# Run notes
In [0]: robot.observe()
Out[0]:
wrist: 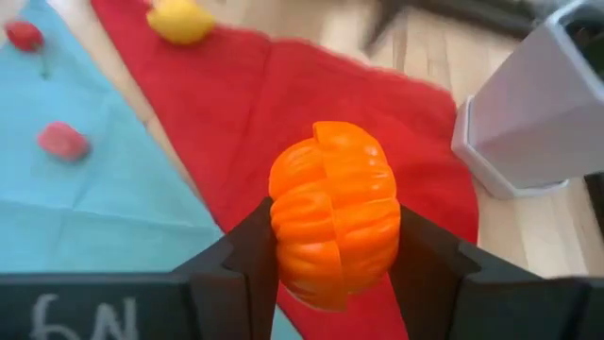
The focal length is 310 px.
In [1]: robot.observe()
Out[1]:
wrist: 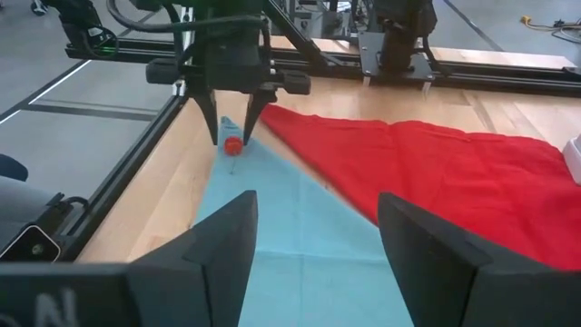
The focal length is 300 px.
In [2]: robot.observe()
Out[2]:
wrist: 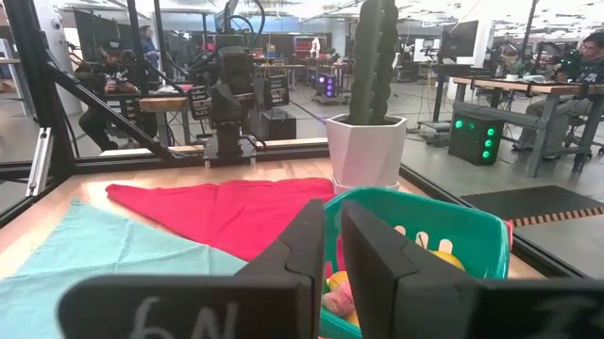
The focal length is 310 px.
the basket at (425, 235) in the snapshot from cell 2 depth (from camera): 14.4 inches.
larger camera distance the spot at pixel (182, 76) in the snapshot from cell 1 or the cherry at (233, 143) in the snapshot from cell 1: The cherry at (233, 143) in the snapshot from cell 1.
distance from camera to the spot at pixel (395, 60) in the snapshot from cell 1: 20.2 inches.
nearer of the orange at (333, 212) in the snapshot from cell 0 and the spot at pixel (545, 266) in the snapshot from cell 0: The orange at (333, 212) in the snapshot from cell 0.
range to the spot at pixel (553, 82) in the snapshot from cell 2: 109.5 inches.
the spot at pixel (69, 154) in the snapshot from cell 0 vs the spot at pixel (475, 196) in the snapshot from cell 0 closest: The spot at pixel (69, 154) in the snapshot from cell 0.
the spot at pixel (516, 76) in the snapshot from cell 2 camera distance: 124.2 inches.
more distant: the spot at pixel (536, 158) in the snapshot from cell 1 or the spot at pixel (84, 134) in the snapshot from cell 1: The spot at pixel (84, 134) in the snapshot from cell 1.
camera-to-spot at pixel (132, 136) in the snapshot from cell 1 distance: 67.1 inches.
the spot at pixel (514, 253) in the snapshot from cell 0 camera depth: 11.6 inches.
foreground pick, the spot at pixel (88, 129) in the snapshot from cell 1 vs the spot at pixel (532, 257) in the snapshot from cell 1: The spot at pixel (532, 257) in the snapshot from cell 1.
